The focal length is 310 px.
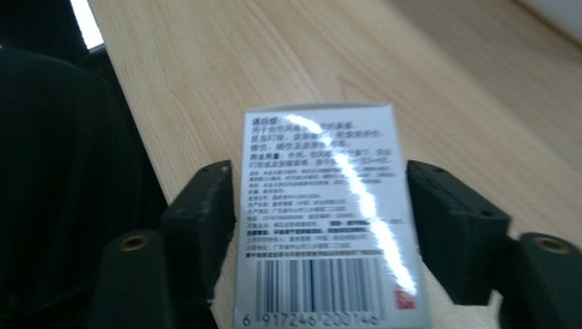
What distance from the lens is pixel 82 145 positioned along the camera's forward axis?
0.20 meters

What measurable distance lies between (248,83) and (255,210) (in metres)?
0.09

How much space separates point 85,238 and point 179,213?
153 millimetres

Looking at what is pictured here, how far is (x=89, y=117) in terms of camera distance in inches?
8.58

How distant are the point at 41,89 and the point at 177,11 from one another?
0.12 metres

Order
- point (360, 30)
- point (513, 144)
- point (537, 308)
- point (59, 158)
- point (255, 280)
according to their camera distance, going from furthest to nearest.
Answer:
point (59, 158) > point (360, 30) > point (513, 144) > point (255, 280) > point (537, 308)

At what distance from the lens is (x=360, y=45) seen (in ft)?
0.53

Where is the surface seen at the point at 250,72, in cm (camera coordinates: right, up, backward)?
(-2.1, 4.9, -16.1)

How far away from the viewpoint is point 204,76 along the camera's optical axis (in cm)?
16.3

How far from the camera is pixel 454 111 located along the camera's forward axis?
14.2 centimetres

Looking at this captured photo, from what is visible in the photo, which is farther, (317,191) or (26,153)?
(26,153)

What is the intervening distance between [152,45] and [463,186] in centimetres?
17.5

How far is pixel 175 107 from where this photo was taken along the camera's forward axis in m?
0.16

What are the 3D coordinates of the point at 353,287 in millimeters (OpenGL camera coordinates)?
(15, -29, -73)

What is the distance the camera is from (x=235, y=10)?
0.18 m

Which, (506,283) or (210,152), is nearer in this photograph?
(506,283)

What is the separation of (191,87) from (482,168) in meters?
0.14

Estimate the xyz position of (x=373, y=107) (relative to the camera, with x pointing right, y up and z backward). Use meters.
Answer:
(0.025, 0.017, -0.092)

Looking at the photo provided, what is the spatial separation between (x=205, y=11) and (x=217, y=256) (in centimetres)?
16.1

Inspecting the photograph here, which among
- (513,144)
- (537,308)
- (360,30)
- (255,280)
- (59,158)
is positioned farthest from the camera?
(59,158)

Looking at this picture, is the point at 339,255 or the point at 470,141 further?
the point at 470,141

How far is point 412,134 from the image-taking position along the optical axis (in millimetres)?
138

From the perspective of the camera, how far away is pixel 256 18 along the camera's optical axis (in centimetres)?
17.8
